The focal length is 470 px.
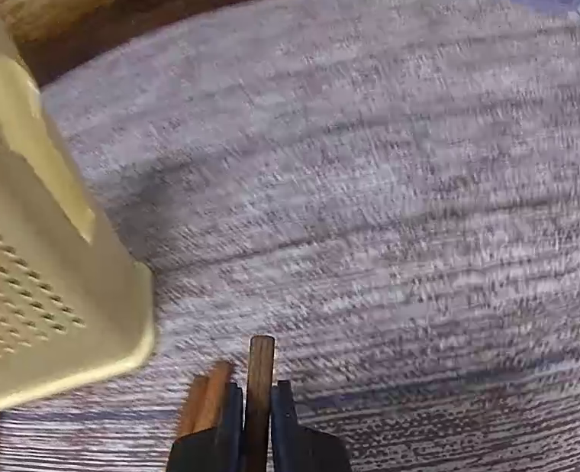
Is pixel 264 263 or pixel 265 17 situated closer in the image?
pixel 264 263

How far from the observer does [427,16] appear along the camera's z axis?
34.6cm

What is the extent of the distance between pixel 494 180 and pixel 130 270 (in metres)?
0.174

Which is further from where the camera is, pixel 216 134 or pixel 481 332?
pixel 216 134

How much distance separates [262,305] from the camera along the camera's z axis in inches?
7.61

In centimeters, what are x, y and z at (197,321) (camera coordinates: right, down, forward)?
(-4.0, 3.7, 19.6)

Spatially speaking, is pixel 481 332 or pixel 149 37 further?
pixel 149 37

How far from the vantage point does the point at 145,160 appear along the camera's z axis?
0.296 meters

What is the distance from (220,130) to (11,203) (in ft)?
0.626

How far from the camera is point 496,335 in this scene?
0.158m

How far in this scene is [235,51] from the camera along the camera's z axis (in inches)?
15.03

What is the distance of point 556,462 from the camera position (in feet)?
0.395

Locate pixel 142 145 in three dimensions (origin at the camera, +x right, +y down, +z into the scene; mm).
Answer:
(-101, -64, 311)

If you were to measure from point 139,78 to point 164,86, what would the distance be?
0.051m

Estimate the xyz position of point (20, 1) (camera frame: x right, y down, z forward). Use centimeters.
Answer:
(-40.0, -37.3, 56.8)

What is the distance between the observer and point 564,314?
0.505 feet

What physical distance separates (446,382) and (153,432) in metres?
0.111

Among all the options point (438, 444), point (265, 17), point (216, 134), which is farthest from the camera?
point (265, 17)

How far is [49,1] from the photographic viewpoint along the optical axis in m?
0.584

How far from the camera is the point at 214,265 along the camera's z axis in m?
0.216

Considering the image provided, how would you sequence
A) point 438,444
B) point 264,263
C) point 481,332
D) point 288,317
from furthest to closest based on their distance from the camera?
point 264,263, point 288,317, point 481,332, point 438,444

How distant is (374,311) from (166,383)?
0.288ft

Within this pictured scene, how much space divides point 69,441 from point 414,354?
0.144 metres
